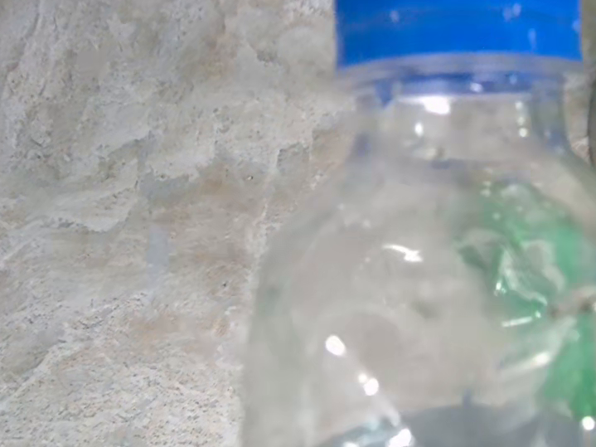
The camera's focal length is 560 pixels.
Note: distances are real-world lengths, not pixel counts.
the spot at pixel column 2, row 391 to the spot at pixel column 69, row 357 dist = 2.8 cm.
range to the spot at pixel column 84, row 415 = 30.7 cm.
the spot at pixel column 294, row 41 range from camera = 36.2 cm.
